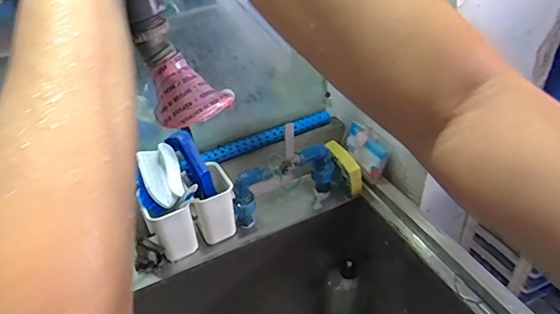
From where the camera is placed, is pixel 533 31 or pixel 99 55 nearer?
pixel 99 55

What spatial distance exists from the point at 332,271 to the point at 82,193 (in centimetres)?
79.7

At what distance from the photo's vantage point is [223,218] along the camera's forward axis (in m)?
0.74

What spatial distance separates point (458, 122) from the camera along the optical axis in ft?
0.80

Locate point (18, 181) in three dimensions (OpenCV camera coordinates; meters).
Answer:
(-0.113, 0.011, 0.187)

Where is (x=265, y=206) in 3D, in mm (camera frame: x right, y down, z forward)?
(-28, 94, 828)

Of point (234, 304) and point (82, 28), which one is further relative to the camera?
point (234, 304)

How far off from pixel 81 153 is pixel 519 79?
0.23 metres

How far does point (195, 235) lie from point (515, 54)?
0.59 metres

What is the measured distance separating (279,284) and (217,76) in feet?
1.87

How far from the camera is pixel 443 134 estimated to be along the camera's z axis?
25.1 centimetres

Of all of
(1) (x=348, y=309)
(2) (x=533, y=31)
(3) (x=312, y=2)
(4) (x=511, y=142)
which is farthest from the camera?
(1) (x=348, y=309)

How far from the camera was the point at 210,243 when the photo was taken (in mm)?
762

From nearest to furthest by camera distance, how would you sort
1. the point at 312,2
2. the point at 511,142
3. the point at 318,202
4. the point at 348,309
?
1. the point at 511,142
2. the point at 312,2
3. the point at 318,202
4. the point at 348,309

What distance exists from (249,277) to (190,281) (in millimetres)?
144

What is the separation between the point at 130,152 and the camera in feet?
0.78

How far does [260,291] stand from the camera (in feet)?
3.52

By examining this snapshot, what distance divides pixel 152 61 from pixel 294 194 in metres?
0.53

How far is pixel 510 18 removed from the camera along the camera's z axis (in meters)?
0.64

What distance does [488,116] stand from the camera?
0.23 meters

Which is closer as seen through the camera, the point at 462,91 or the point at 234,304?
the point at 462,91

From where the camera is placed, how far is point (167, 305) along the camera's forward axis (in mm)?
1021

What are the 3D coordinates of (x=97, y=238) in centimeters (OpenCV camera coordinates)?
(-8.5, 3.8, 20.1)
